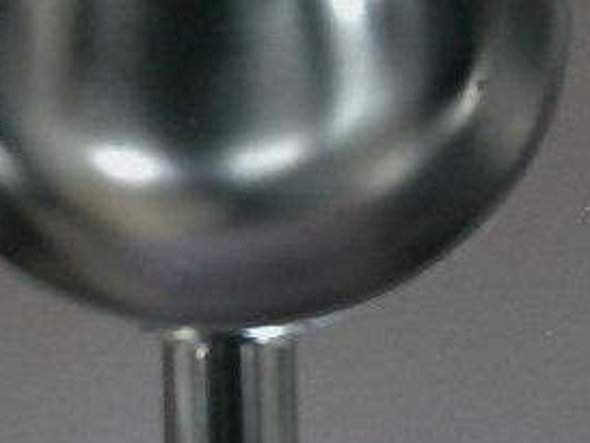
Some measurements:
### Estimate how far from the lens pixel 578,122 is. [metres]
I'd say 0.313 m.

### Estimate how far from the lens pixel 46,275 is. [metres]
I'd say 0.107 m.

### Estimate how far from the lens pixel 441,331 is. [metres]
I'd say 0.332 m.

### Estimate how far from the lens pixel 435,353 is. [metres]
I'd say 0.335 m.

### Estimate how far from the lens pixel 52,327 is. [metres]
I'd say 0.296 m.

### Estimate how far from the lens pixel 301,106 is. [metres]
I'd say 0.101 m.

